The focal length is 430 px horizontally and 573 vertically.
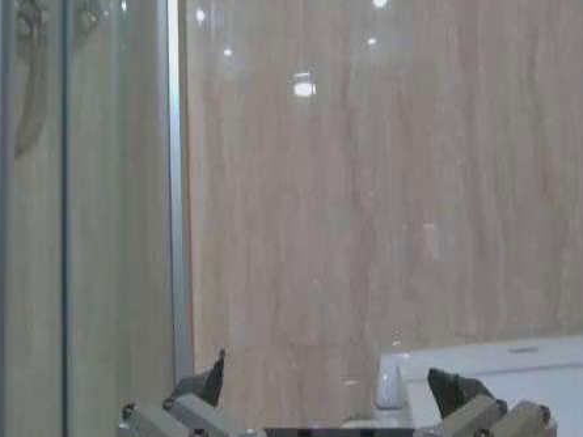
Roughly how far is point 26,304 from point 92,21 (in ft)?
1.066

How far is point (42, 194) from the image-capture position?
507mm

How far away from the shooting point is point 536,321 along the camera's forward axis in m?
0.826

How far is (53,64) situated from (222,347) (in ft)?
1.693

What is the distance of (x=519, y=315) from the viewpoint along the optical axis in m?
0.834

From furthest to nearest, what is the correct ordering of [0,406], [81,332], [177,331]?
[177,331]
[81,332]
[0,406]

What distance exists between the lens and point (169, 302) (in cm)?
85.3

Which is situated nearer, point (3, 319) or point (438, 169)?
point (3, 319)

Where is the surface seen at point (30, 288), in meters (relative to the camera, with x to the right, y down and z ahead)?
(-0.289, 0.059, 0.481)

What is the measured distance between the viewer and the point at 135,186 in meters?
0.778

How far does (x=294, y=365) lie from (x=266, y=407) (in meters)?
0.085

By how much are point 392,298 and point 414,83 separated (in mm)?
359

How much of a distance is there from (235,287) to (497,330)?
54.8cm

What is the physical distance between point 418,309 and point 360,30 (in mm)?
481

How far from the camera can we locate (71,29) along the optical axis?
0.562 m

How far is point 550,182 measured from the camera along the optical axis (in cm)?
85.6

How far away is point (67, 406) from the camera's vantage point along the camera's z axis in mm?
490

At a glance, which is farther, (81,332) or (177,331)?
(177,331)

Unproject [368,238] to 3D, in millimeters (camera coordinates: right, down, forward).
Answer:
(163, 34, 901)

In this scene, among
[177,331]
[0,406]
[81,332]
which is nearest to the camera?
[0,406]

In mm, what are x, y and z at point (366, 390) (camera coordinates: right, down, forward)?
(152, 266, 854)

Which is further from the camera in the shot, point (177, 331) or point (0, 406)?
point (177, 331)

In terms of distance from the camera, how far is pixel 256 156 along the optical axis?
0.951m
